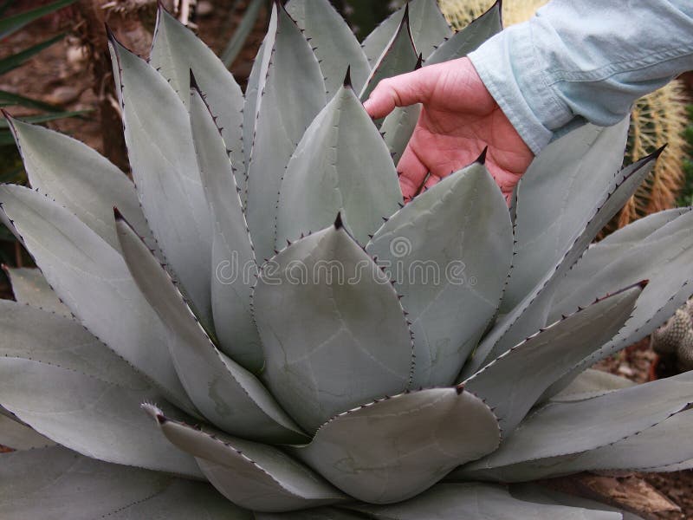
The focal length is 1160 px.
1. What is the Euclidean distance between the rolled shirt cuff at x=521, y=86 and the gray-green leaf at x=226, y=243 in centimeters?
around 32.1 cm
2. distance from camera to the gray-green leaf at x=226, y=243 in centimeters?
around 95.1 cm
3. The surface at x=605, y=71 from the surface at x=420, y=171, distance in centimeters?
around 20.3 cm
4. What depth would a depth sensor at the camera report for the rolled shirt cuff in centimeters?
around 107.1 cm
